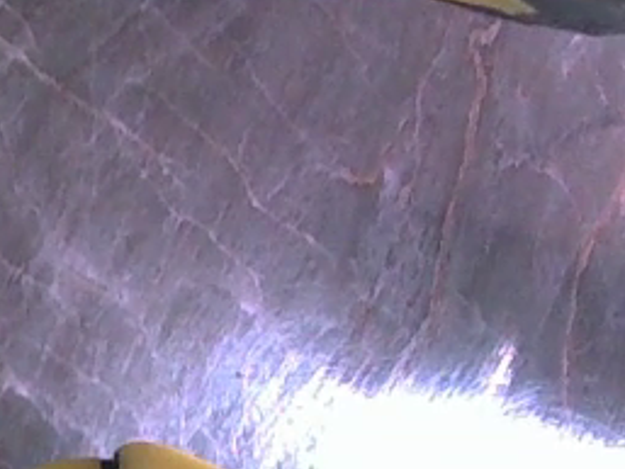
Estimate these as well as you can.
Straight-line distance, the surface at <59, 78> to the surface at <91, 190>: 12 mm.
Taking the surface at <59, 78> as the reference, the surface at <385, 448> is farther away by 62 mm.
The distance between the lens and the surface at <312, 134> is 127 mm.
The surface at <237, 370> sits 118 mm from the camera.
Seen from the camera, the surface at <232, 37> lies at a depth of 111 mm.
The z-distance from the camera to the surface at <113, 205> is 97 mm.
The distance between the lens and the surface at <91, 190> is 94 mm.
